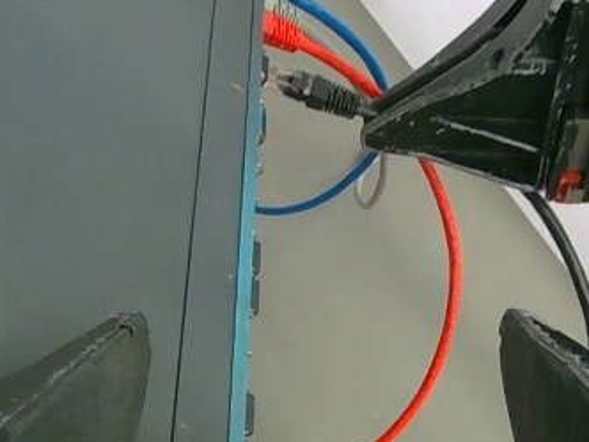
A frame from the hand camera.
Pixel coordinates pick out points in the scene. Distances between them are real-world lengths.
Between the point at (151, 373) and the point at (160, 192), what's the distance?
2.2 inches
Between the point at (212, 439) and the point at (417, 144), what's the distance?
6.6 inches
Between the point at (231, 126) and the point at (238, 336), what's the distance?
2.9 inches
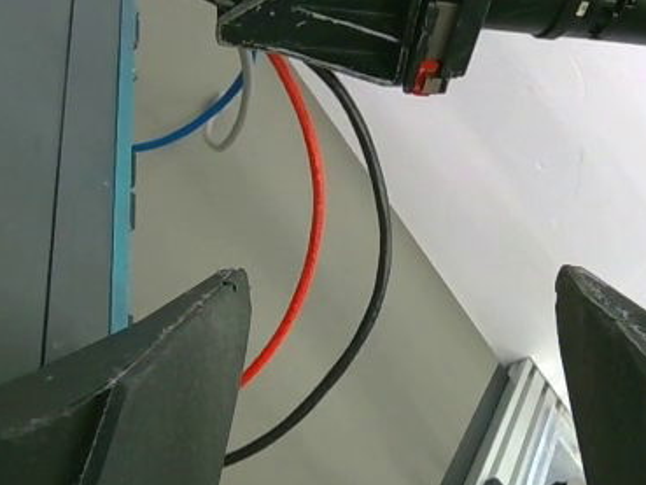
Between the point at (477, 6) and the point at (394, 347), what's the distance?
20.9 inches
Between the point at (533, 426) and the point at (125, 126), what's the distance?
30.3 inches
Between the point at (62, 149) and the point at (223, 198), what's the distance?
18.6 inches
